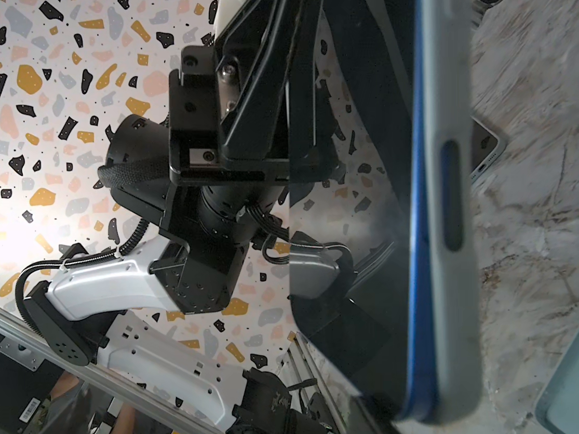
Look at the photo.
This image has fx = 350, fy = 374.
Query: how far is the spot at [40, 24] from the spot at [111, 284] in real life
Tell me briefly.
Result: Approximately 72 cm.
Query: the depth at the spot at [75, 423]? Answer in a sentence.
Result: That's 7 cm.
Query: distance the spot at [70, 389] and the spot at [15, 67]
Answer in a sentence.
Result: It comes to 75 cm.
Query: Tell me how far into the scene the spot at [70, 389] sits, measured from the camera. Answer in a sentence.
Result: It's 81 cm away.
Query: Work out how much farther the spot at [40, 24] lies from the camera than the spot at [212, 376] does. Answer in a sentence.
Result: It's 25 cm deeper.
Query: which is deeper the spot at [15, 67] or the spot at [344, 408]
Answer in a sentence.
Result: The spot at [15, 67] is deeper.
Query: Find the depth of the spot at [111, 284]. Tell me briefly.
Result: 32 cm, roughly.
